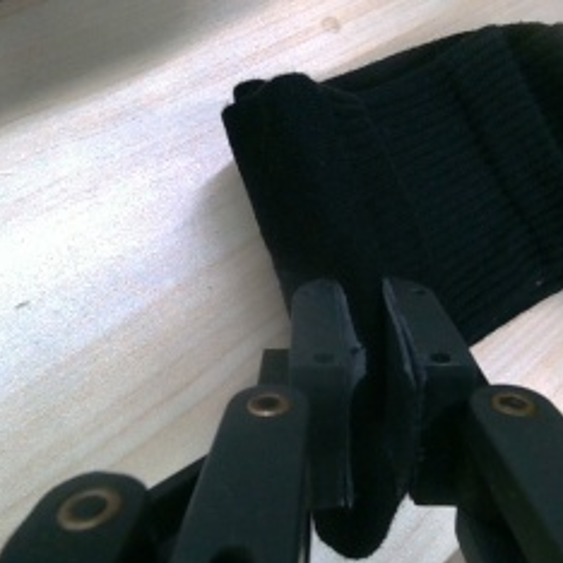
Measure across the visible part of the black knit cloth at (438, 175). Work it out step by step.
Physical size ≈ 8.6 cm
Endpoints: (404, 52), (484, 335)
Size in pixels = √((484 − 404)² + (335 − 52)²) = 294 px
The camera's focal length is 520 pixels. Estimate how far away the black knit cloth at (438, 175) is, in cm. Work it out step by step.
Distance = focal length × physical size ÷ size in pixels = 520 × 8.6 ÷ 294 = 15.2 cm
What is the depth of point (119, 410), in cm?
12.9
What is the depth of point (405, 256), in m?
0.119
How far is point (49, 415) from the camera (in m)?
0.124
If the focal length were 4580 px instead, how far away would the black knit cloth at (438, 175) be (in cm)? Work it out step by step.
Distance = focal length × physical size ÷ size in pixels = 4580 × 8.6 ÷ 294 = 134.0 cm
